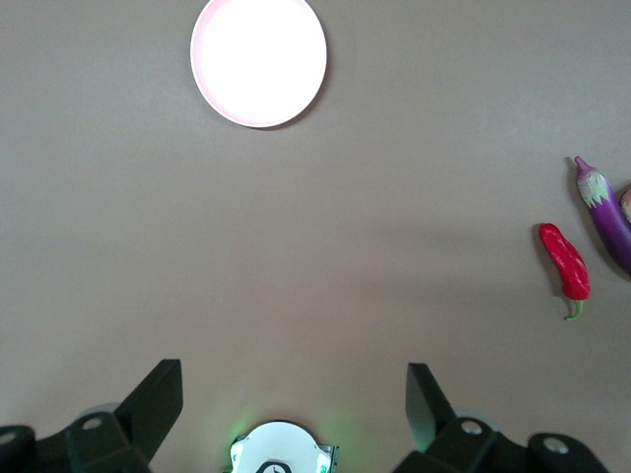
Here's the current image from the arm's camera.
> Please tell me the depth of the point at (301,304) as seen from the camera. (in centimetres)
65.1 cm
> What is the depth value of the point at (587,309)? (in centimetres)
63.0 cm
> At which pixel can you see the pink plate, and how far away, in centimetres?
(258,59), 55.9 cm
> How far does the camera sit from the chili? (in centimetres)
58.4 cm
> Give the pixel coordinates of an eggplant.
(611,211)
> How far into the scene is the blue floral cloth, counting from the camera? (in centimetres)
not found
